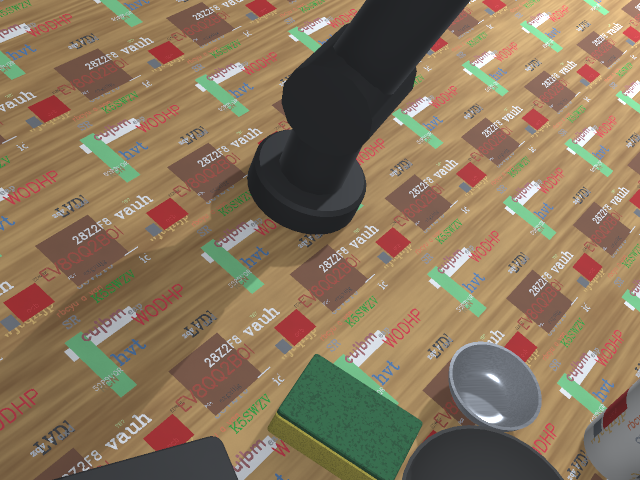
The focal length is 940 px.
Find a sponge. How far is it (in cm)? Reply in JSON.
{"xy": [344, 424], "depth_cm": 74.5}
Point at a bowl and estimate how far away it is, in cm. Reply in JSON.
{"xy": [494, 387], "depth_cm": 85.9}
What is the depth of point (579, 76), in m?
1.244
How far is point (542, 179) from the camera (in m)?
1.081
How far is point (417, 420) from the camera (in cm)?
77.0
